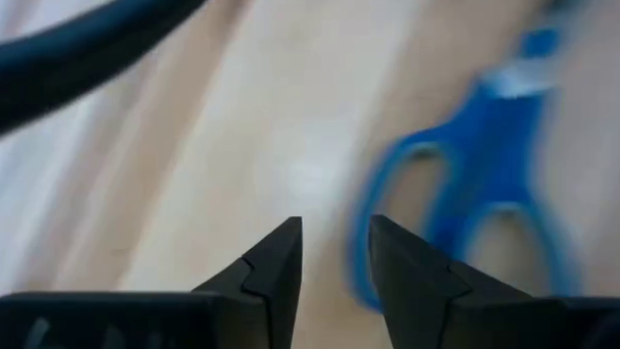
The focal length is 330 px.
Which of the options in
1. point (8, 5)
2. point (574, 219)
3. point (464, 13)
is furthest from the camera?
point (8, 5)

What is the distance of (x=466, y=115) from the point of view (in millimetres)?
134

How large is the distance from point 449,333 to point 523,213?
3.38 inches

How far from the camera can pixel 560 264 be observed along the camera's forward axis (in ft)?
0.386

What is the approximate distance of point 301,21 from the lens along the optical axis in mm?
166

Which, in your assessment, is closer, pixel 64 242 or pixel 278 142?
pixel 278 142

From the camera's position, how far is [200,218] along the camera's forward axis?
0.542 feet

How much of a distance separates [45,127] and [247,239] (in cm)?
16.4

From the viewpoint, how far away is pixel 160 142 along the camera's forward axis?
7.11 inches

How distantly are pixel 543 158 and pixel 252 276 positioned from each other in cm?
11.8

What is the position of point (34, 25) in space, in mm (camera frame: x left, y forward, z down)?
(195, 230, -106)

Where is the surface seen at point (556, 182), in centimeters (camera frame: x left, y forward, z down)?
(-9.1, 12.2, 0.3)

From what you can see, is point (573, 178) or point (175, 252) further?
point (175, 252)

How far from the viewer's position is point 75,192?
0.634 ft

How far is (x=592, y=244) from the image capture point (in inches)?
4.56

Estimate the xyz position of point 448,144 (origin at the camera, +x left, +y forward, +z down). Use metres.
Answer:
(-0.056, 0.135, -0.012)

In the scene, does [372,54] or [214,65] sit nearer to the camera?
[372,54]

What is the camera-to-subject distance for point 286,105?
0.527 ft

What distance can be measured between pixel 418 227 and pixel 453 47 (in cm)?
7.8

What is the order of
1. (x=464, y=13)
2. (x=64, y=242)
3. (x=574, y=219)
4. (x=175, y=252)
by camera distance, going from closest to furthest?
(x=574, y=219) → (x=464, y=13) → (x=175, y=252) → (x=64, y=242)

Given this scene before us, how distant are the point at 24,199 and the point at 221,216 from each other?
0.143m

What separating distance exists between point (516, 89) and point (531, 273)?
0.071 m

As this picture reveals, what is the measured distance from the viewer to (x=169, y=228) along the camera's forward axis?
0.558ft
